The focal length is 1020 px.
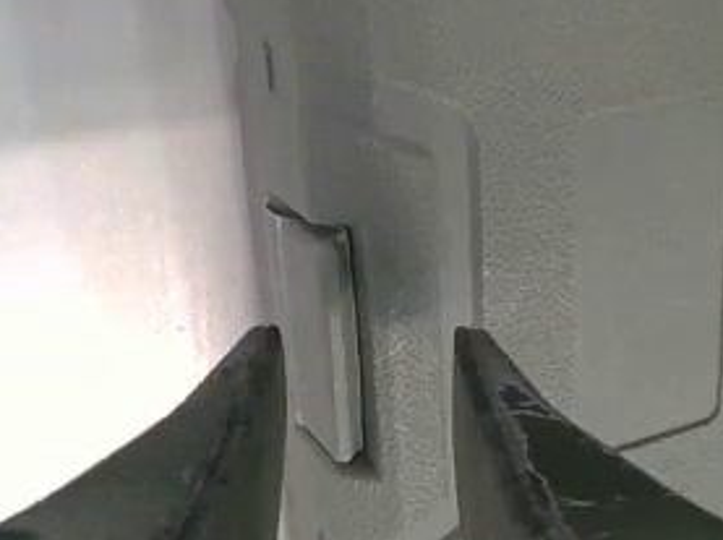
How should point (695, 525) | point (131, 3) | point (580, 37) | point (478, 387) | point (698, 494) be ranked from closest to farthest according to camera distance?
1. point (695, 525)
2. point (478, 387)
3. point (580, 37)
4. point (131, 3)
5. point (698, 494)

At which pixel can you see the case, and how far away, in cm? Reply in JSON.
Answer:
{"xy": [648, 256], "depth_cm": 17.1}

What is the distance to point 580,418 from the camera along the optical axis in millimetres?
179

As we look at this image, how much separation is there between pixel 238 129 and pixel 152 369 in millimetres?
50

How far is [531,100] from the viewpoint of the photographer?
15.1 cm

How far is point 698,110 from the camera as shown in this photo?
16.4cm

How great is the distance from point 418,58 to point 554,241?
0.04 m

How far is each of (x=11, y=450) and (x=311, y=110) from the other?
0.312ft

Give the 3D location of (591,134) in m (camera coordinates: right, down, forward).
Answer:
(0.036, -0.021, 0.157)

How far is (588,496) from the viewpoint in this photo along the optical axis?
86 mm

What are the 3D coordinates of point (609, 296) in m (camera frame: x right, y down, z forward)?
(0.042, 0.004, 0.171)

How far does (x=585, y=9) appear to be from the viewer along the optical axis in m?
0.15

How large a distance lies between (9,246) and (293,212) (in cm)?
5.6

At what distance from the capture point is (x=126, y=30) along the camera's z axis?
17.2cm

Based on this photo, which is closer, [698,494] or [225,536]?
[225,536]

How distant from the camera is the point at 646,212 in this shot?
16.7 cm

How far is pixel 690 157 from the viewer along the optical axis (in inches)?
6.55

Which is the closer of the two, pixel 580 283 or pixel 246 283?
pixel 580 283
